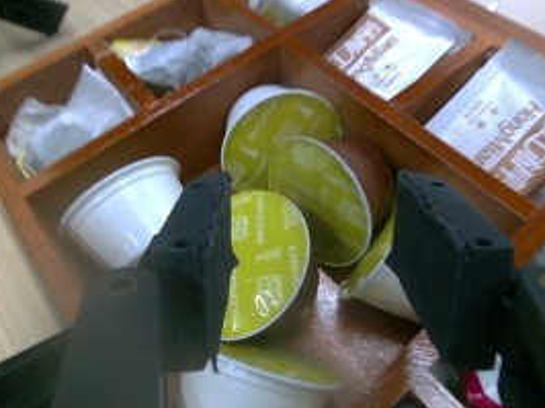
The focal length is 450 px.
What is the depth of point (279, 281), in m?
0.14
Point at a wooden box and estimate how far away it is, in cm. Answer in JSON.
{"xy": [361, 341], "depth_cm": 17.0}
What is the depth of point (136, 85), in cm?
18.8
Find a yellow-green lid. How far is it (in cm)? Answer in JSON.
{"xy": [269, 226], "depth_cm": 15.4}
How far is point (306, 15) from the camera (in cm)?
20.8
